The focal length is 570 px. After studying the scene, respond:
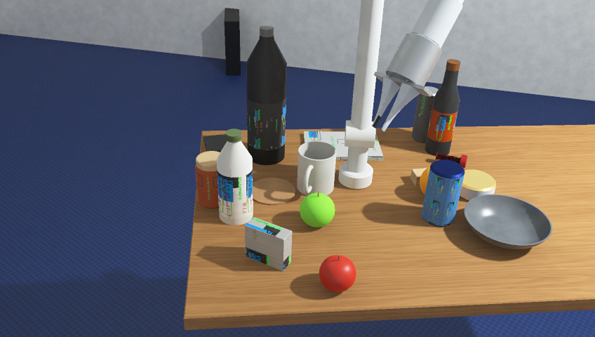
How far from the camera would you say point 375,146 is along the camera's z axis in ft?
4.547

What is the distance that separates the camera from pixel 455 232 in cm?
112.1

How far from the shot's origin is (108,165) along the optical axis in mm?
3041

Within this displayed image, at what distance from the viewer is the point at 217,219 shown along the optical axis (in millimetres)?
1131

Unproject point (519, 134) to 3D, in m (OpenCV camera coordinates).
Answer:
(0.582, -0.089, 1.484)

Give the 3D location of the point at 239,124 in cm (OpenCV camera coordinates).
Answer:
(-35.6, -27.0, 348.9)

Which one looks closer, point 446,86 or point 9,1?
point 446,86

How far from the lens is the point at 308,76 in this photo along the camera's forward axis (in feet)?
13.665

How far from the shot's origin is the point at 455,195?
3.594 feet

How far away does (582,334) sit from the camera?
7.013 feet

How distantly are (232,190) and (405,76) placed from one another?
16.77 inches

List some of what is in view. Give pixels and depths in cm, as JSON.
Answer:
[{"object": "bottle", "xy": [266, 100], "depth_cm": 122.4}]

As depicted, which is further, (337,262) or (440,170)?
(440,170)

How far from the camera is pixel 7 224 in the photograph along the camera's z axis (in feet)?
8.479

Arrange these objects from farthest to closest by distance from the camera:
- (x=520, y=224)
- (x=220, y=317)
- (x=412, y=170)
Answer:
(x=412, y=170) > (x=520, y=224) > (x=220, y=317)

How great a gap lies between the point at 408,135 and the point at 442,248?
1.484ft

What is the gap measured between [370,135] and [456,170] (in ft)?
0.633

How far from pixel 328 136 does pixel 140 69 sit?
309.6 cm
